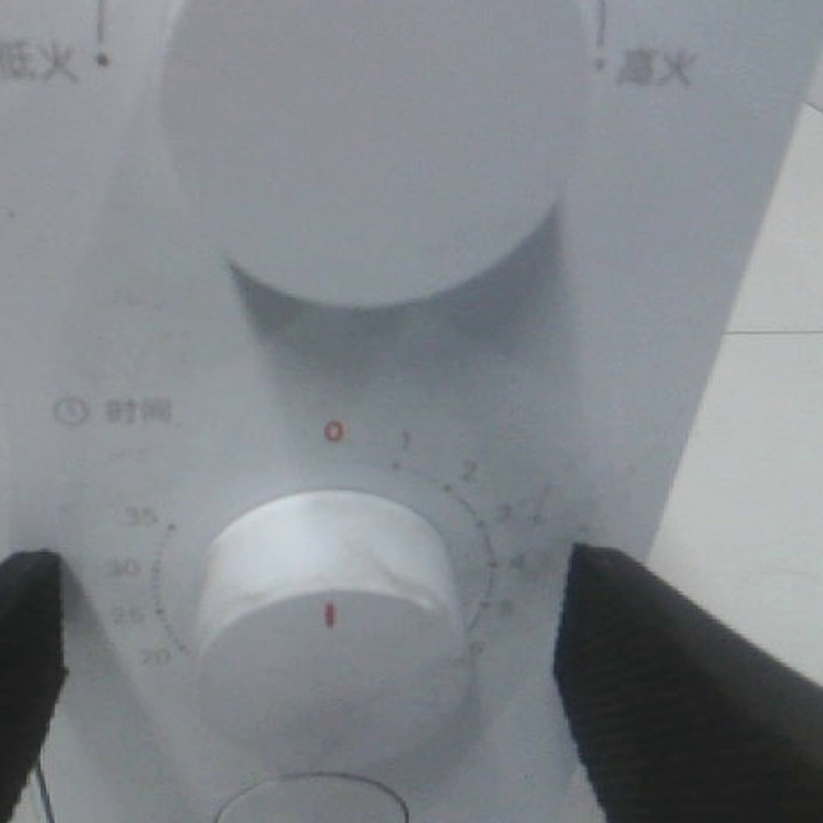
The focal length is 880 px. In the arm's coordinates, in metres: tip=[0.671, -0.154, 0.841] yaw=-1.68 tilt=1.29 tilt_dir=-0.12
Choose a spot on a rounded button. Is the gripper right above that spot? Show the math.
Rounded button: pixel (310, 813)
Going straight down, the gripper lands at: (311, 612)
Gap right in the picture ≈ 0.004 m
Gap up in the picture ≈ 0.003 m
Picture right, in the arm's axes = (cos(yaw), sin(yaw)) = (cos(-1.68), sin(-1.68)) = (-0.109, -0.994)
Picture up, in the arm's axes = (-sin(yaw), cos(yaw)) = (0.994, -0.109)
Move = gap right × picture right + gap up × picture up = 0.004 × (-0.109, -0.994) + 0.003 × (0.994, -0.109) = (0.003, -0.004) m
Goal = tip + move = (0.671, -0.154) + (0.003, -0.004) = (0.674, -0.158) m
Distance to move = √(0.003² + (-0.004)²) = 0.005 m
Lined up (within 0.02 m)? 0.005 < 0.02, so yes
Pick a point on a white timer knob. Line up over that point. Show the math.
White timer knob: pixel (335, 604)
Going straight down, the gripper lands at: (311, 612)
Gap right in the picture ≈ 0.002 m
Gap up in the picture ≈ -0.008 m
Picture right, in the arm's axes = (cos(yaw), sin(yaw)) = (cos(-1.68), sin(-1.68)) = (-0.109, -0.994)
Picture up, in the arm's axes = (-sin(yaw), cos(yaw)) = (0.994, -0.109)
Move = gap right × picture right + gap up × picture up = 0.002 × (-0.109, -0.994) + (-0.008) × (0.994, -0.109) = (-0.008, -0.001) m
Goal = tip + move = (0.671, -0.154) + (-0.008, -0.001) = (0.663, -0.155) m
Distance to move = √((-0.008)² + (-0.001)²) = 0.008 m
Lined up already (within 0.02 m)? 0.008 < 0.02, so yes
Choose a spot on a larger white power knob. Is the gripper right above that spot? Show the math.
Larger white power knob: pixel (374, 135)
Going straight down, the gripper lands at: (311, 612)
Gap right in the picture ≈ 0.002 m
Gap up in the picture ≈ -0.005 m (as if seen from straight overhead; perspective puts the point's pixel above the landing spot)
Picture right, in the arm's axes = (cos(yaw), sin(yaw)) = (cos(-1.68), sin(-1.68)) = (-0.109, -0.994)
Picture up, in the arm's axes = (-sin(yaw), cos(yaw)) = (0.994, -0.109)
Move = gap right × picture right + gap up × picture up = 0.002 × (-0.109, -0.994) + (-0.005) × (0.994, -0.109) = (-0.005, -0.001) m
Goal = tip + move = (0.671, -0.154) + (-0.005, -0.001) = (0.666, -0.155) m
Distance to move = √((-0.005)² + (-0.001)²) = 0.005 m
Lined up (within 0.02 m)? 0.005 < 0.02, so yes
